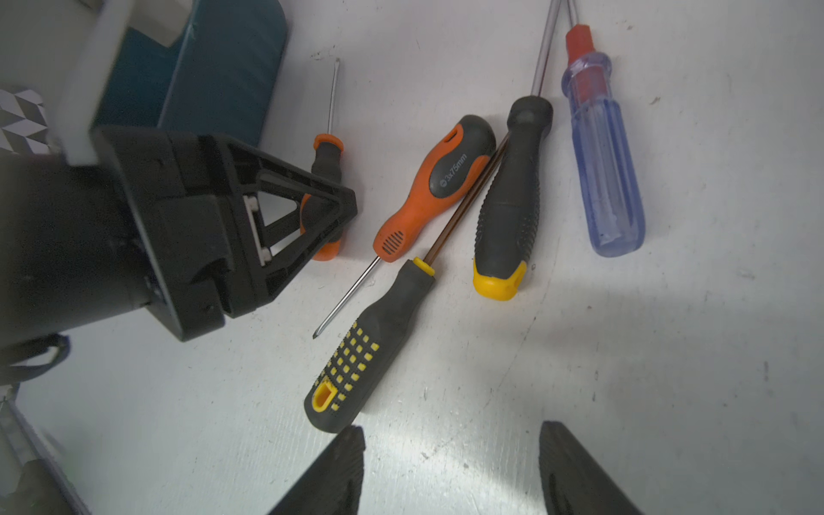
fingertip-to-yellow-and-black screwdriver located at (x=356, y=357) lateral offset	left: 0.041 m
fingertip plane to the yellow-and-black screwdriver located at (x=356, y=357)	0.044 m
